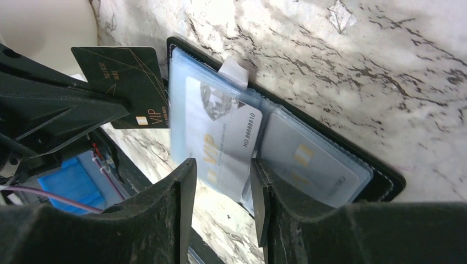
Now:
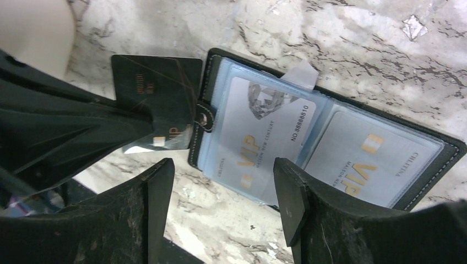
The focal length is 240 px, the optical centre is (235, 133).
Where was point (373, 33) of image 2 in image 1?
[300, 24]
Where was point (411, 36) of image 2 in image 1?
[339, 27]
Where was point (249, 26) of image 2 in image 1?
[196, 18]
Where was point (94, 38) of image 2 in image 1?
[108, 31]
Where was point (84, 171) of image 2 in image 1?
[122, 142]
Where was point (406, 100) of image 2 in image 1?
[344, 108]
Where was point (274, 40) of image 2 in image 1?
[216, 33]
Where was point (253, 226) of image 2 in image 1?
[229, 216]
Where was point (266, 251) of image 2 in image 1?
[242, 242]
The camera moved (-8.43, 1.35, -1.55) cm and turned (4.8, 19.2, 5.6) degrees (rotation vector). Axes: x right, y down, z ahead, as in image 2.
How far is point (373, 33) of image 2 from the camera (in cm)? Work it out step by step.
Same point in image 1: (300, 24)
Lens distortion: small
Corrected for the turn = (300, 24) rotated by (-4.8, -19.2, -5.6) degrees = (208, 48)
Parallax in x = 208 - 373 = -165 px
Pixels from centre = 208 - 235 = -27 px
Depth = (focal length · move right - pixels from centre · move ahead) / parallax = (240 · (-8.43) - (-27) · (-1.55)) / (-165) = (-2023.2 - 41.85) / (-165) = -2065.05 / (-165) = 12.5 cm
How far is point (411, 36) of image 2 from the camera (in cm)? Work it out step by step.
Same point in image 1: (339, 27)
Lens distortion: small
Corrected for the turn = (339, 27) rotated by (-4.8, -19.2, -5.6) degrees = (243, 52)
Parallax in x = 243 - 411 = -168 px
Pixels from centre = 243 - 235 = 8 px
Depth = (focal length · move right - pixels from centre · move ahead) / parallax = (240 · (-8.43) - 8 · (-1.55)) / (-168) = (-2023.2 - (-12.4)) / (-168) = -2010.8 / (-168) = 12.0 cm
